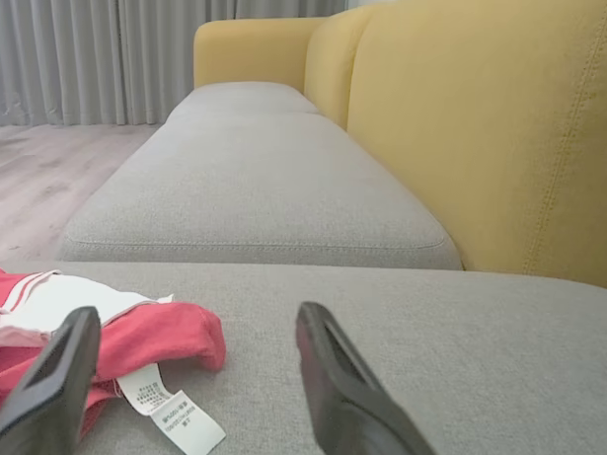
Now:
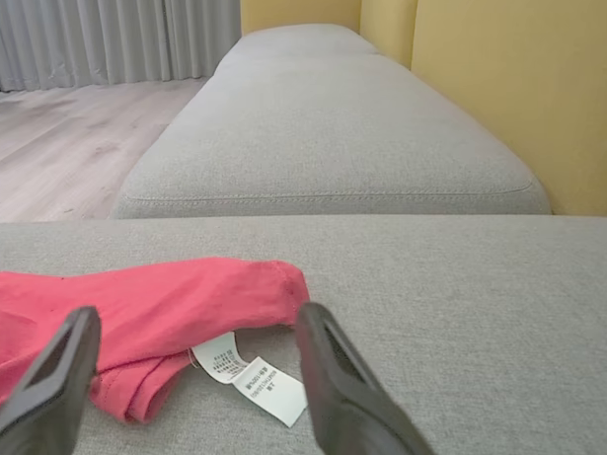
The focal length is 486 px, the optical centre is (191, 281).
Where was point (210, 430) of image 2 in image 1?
out of view
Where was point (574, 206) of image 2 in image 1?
[481, 262]
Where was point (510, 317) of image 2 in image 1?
[405, 364]
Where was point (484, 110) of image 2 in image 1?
[406, 171]
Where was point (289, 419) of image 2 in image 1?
out of view
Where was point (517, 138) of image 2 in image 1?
[434, 198]
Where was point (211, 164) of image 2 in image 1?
[153, 211]
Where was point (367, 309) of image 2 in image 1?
[279, 355]
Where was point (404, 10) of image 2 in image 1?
[341, 75]
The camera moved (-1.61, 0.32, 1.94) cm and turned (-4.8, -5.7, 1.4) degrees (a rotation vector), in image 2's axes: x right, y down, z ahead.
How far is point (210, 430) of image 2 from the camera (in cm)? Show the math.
In image 1: out of view, so can't triangulate
Estimated depth ≈ 22.4 cm
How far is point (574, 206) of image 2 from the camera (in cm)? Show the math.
In image 1: (481, 262)
Lens distortion: too large to triangulate
Estimated depth ≈ 55.4 cm
